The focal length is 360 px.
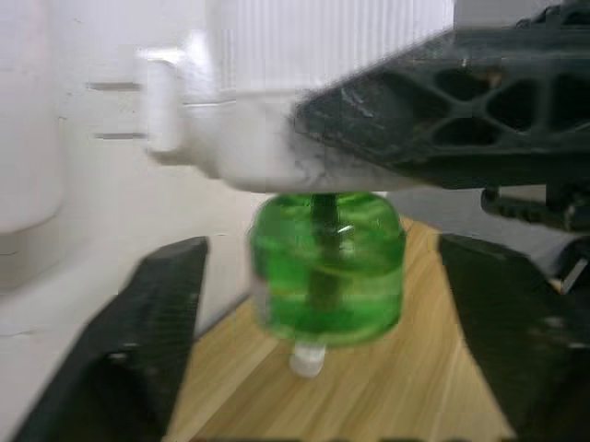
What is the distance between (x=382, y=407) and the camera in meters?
0.269

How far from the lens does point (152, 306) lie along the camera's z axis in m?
0.068

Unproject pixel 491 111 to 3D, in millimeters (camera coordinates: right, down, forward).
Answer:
(35, -18, 63)

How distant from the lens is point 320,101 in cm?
6.8

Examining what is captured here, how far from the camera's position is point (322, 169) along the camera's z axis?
7.4 cm

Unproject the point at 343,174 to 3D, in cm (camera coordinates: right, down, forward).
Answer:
(1.0, -0.9, 7.4)

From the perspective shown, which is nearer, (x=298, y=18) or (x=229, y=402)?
(x=298, y=18)

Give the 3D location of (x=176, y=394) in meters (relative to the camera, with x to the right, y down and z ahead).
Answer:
(-0.023, 0.036, 0.073)

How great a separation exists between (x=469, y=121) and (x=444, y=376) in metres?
0.293

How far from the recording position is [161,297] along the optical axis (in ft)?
0.229

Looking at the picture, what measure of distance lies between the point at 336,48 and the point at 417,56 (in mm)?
14

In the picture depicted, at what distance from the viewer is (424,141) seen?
0.067 meters

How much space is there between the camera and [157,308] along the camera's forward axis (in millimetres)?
68

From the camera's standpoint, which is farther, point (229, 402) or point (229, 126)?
point (229, 402)

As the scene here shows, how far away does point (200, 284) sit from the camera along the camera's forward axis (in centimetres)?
8.9

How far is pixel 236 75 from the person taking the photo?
0.239 feet

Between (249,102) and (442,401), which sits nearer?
(249,102)

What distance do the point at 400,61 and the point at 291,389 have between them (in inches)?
10.39

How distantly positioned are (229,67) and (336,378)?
0.886 ft

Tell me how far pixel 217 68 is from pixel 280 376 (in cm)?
25.9
